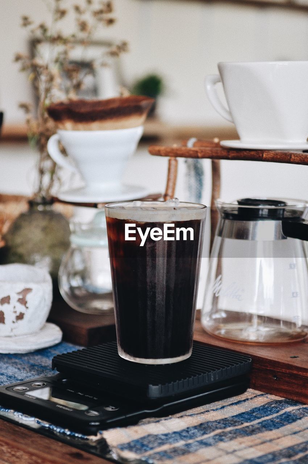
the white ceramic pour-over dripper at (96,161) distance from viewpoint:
106.8 cm
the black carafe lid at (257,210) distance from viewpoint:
93.4 cm
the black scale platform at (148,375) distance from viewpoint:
83.6 cm
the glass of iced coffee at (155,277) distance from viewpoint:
85.1 cm
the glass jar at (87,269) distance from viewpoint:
110.4 cm
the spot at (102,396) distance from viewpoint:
84.2 cm
